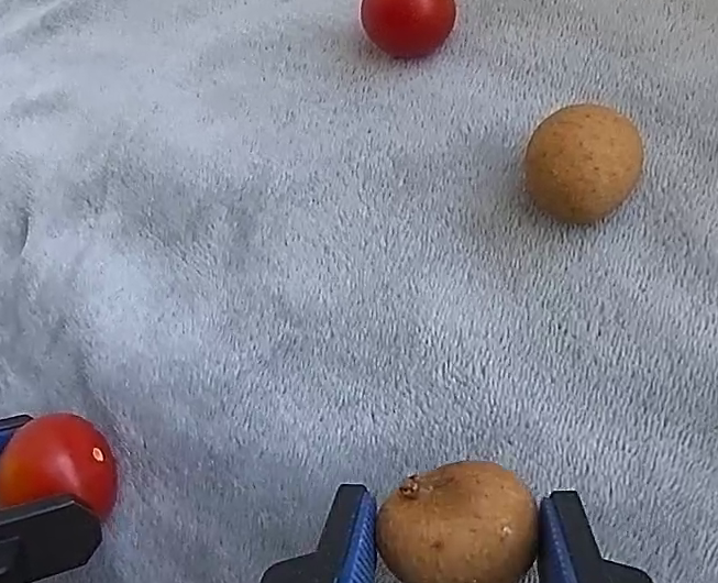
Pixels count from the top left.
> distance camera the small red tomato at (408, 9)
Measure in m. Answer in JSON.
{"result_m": 0.16}
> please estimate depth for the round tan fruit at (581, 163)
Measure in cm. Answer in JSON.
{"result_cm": 13}
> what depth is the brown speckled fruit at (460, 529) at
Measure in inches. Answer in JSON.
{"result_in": 4}
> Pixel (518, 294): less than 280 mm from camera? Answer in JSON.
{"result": true}
